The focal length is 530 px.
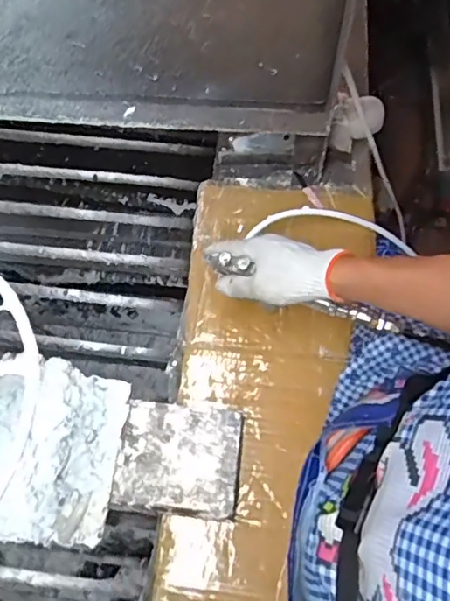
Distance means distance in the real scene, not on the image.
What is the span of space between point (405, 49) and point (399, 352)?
1.258 meters

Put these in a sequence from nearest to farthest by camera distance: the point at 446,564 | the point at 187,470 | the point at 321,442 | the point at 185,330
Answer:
the point at 446,564 → the point at 321,442 → the point at 187,470 → the point at 185,330

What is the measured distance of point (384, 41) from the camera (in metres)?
1.500

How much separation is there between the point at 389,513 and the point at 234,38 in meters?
0.446

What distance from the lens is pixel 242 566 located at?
0.629 metres

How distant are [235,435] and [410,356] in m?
0.215

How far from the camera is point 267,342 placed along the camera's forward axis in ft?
2.318

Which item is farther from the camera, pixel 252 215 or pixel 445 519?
pixel 252 215

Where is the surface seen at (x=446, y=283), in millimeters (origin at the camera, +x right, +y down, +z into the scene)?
(202, -19, 487)

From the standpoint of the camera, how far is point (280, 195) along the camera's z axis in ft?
2.493

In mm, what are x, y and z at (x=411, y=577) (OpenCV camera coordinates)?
(102, 146, 322)

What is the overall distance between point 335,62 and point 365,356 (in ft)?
1.109

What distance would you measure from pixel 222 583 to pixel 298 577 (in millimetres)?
190

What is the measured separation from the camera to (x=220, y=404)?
2.237 ft

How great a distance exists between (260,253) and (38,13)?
35.2 centimetres

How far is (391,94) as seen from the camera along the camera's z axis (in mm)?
1587

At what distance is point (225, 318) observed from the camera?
27.90 inches

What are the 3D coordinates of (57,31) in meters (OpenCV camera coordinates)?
(-0.186, -0.297, 0.542)

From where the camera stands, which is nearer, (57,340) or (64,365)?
(64,365)

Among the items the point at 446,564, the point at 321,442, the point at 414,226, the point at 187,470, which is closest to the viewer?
the point at 446,564

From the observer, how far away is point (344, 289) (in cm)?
54.4

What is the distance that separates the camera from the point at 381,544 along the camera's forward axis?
1.185 feet

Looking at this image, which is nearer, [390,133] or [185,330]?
[185,330]
